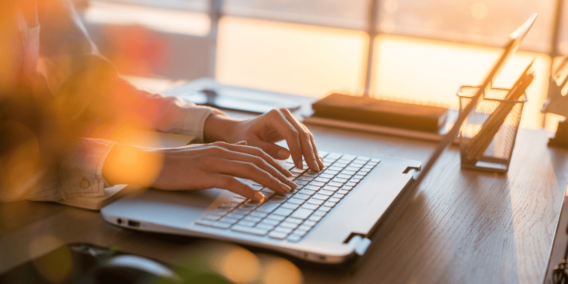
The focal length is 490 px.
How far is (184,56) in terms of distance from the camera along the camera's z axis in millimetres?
4465

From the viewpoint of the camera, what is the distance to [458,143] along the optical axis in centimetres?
111

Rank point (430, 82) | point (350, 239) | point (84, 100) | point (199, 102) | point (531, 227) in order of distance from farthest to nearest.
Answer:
1. point (430, 82)
2. point (199, 102)
3. point (84, 100)
4. point (531, 227)
5. point (350, 239)

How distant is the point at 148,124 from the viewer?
1.04 m

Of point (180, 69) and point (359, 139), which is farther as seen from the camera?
point (180, 69)

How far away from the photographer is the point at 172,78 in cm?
455

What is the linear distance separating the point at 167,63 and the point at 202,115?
3.67 metres

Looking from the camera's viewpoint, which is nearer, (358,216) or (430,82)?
(358,216)

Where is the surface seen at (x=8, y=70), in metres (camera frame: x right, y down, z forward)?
(-0.47, -0.12, 0.84)

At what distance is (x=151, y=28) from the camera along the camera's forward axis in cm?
454

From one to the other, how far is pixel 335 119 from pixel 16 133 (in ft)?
2.35

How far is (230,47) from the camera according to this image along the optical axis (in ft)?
14.6

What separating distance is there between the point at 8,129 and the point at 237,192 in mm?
401

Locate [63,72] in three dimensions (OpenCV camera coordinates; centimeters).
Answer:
(-50, -16, 112)

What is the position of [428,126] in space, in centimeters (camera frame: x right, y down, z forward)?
(34, -4, 116)

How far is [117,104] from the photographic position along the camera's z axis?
1084mm

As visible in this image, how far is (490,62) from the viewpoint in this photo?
361cm

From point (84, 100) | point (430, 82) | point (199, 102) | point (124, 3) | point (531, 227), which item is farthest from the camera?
point (124, 3)

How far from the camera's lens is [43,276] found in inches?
19.5

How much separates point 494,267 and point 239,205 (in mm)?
320

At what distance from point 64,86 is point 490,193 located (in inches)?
36.3

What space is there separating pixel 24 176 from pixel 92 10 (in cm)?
444

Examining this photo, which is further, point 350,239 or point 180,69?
point 180,69
